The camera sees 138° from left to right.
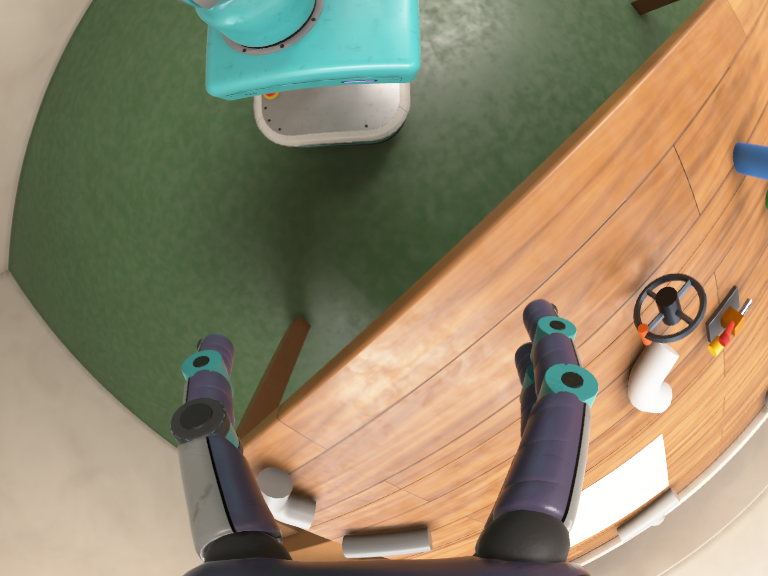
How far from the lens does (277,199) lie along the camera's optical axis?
1071mm

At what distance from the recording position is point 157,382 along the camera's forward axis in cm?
144.0

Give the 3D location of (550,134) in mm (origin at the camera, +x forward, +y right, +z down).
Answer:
(960, 608, -560)

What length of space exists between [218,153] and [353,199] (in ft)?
1.790

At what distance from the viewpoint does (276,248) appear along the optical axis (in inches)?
44.98

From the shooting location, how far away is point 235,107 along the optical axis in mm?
932

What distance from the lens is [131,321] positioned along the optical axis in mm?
1286

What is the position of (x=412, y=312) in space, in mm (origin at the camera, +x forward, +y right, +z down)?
(401, 36, 31)

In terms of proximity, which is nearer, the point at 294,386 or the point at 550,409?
the point at 550,409

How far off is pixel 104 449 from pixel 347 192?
2.075 metres

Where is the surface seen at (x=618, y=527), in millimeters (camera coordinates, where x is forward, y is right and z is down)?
(787, 964, 985)

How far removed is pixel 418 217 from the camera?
3.597 feet

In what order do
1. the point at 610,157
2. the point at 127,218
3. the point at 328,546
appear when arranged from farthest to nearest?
the point at 328,546 > the point at 127,218 > the point at 610,157

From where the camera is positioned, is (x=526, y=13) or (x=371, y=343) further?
(x=526, y=13)

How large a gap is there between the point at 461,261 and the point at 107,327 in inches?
75.23

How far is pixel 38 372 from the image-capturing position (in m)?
1.108

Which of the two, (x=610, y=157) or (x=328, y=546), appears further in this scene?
(x=328, y=546)

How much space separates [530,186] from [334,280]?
0.929m

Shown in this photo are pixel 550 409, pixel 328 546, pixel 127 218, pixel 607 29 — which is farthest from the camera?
pixel 328 546

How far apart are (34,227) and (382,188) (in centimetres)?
211.9

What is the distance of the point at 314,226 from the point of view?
1.111 meters

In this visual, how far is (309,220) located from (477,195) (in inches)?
23.79

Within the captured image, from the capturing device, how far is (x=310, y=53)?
315mm
